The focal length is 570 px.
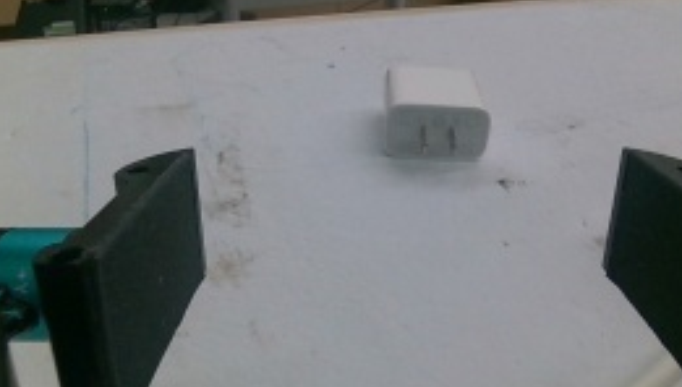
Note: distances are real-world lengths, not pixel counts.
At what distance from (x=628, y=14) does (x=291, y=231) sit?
0.416 metres

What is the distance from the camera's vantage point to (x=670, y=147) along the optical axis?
10.95 inches

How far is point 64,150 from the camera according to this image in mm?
261

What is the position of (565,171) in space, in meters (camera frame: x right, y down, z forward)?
(0.103, -0.010, 0.258)

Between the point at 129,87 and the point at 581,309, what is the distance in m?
0.262

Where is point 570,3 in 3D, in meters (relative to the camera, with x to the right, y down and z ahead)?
(0.209, -0.172, 0.503)

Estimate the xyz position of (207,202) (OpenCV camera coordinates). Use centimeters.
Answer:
(-5.4, 0.4, 23.0)

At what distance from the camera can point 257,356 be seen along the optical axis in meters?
0.166

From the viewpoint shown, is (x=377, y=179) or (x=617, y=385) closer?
(x=617, y=385)

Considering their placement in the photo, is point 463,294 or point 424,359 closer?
point 424,359

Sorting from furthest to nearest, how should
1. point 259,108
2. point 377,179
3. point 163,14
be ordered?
point 163,14 → point 259,108 → point 377,179

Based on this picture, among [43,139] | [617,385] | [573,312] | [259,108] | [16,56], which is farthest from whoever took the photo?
[16,56]

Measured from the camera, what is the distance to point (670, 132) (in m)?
0.293

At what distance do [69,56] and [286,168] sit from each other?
19.8 cm

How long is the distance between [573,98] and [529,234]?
0.145 metres

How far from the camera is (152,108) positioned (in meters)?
0.300

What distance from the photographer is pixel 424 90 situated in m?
0.257

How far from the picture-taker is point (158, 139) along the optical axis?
10.66 inches

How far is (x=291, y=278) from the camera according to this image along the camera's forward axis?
0.193m

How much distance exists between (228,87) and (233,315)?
178mm

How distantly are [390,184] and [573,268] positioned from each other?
0.266 feet

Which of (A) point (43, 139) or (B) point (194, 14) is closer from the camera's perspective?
(A) point (43, 139)

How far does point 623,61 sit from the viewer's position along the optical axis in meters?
0.381
